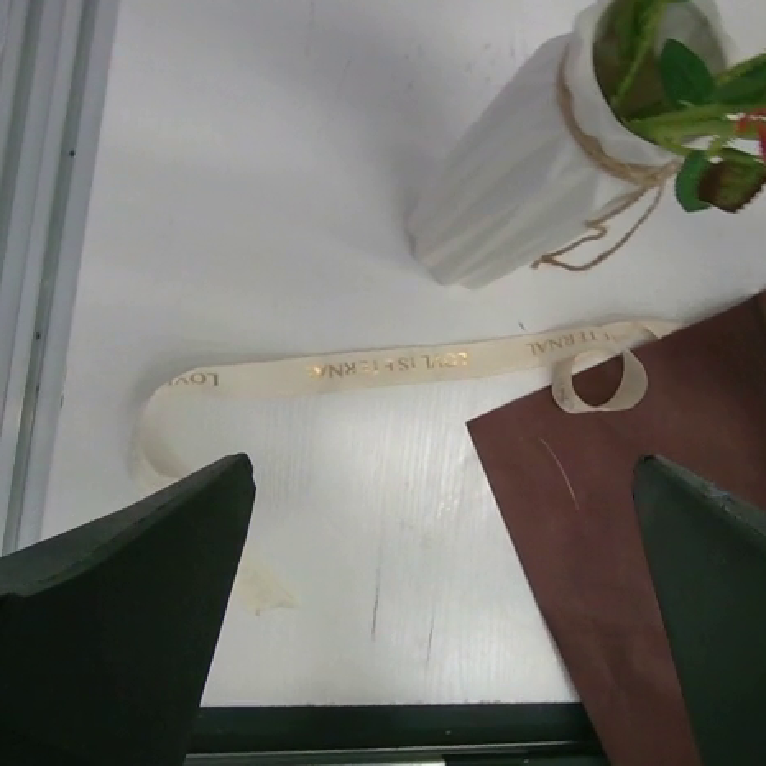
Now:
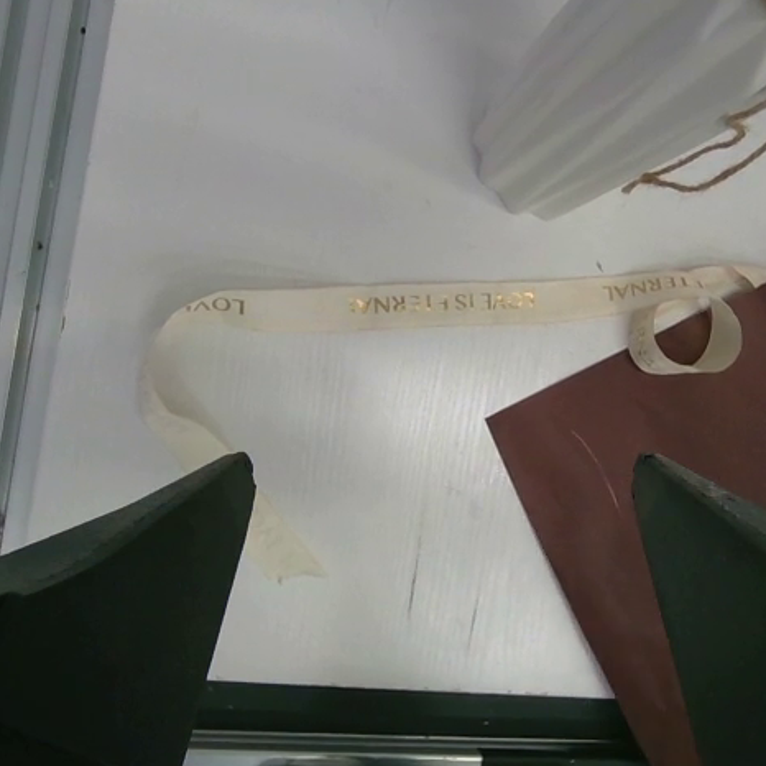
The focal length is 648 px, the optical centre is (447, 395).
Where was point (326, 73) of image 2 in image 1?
[279, 178]
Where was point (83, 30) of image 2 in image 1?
[72, 152]
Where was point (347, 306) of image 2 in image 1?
[306, 373]
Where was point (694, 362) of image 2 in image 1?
[605, 402]
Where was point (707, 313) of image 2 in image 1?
[620, 358]
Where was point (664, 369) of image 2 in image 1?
[582, 409]
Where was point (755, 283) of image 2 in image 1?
[658, 335]
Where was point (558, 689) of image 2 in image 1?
[509, 697]
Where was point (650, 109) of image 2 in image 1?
[529, 218]
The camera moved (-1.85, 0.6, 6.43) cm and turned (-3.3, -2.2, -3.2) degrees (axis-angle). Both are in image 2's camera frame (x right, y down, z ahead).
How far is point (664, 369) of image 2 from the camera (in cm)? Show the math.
Match in image 1: (582, 409)
Lens distortion: small
Corrected for the turn = (582, 409) rotated by (3.3, 2.2, 3.2) degrees = (608, 380)
Disparity in x = 608 - 664 = -56 px
Pixels from centre = 608 - 447 = 161 px
Depth = (focal length · move right - pixels from centre · move ahead) / disparity = (648 · (-1.85) - 161 · 6.43) / (-56) = (-1198.8 - 1035.23) / (-56) = -2234.03 / (-56) = 39.9 cm
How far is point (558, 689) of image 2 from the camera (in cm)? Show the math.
Match in image 1: (509, 697)
Lens distortion: small
Corrected for the turn = (509, 697) rotated by (3.3, 2.2, 3.2) degrees = (517, 657)
Disparity in x = 517 - 558 = -41 px
Pixels from centre = 517 - 447 = 70 px
Depth = (focal length · move right - pixels from centre · move ahead) / disparity = (648 · (-1.85) - 70 · 6.43) / (-41) = (-1198.8 - 450.1) / (-41) = -1648.9 / (-41) = 40.2 cm
